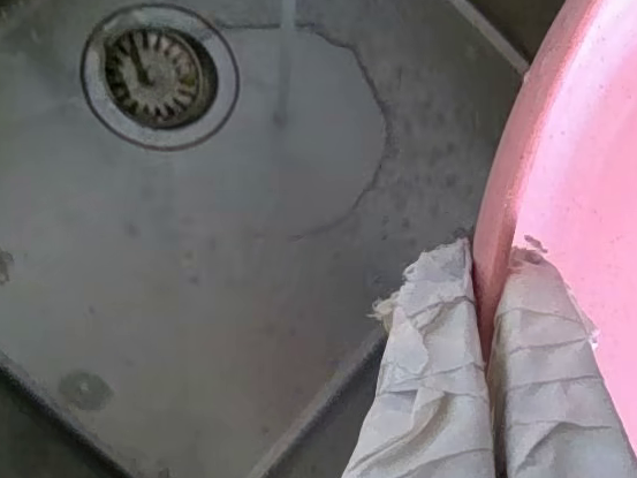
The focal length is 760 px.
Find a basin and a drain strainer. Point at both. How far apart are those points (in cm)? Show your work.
Basin: pixel (84, 259), depth ≈ 55.8 cm
Drain strainer: pixel (161, 78), depth ≈ 59.4 cm
Offset across the image ≈ 15.1 cm
Depth offset = 59.4 - 55.8 = 3.6 cm
Total distance = √(offset across the image² + depth offset²) = √(15.1² + 3.6²) = 15.5 cm
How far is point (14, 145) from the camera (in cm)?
55.7
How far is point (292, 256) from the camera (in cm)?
59.7
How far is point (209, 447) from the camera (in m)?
0.560
